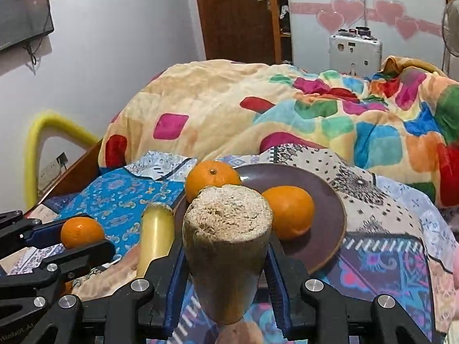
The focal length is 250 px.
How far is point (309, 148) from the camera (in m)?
0.429
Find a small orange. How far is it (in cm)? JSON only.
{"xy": [291, 204], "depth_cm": 22.6}
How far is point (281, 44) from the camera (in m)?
1.771
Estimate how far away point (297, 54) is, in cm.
174.7
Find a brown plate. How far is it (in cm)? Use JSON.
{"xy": [318, 245], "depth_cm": 22.7}
